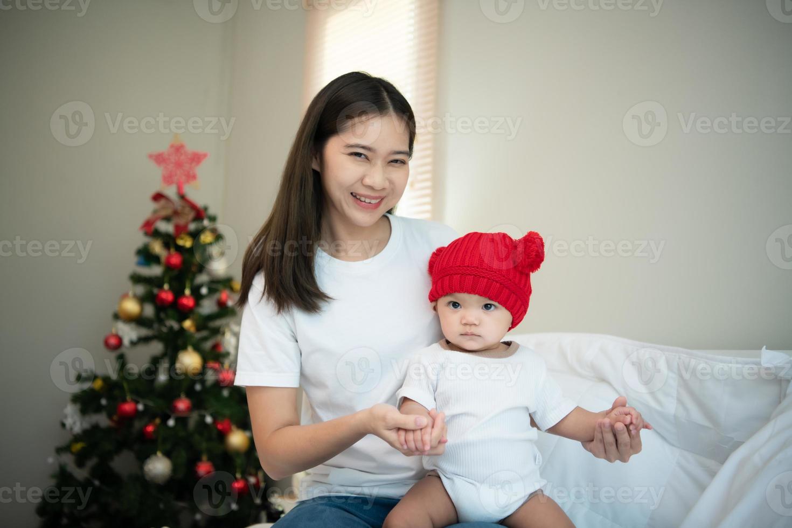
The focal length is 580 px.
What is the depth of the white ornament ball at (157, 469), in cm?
260.9
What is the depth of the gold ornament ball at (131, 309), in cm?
277.1
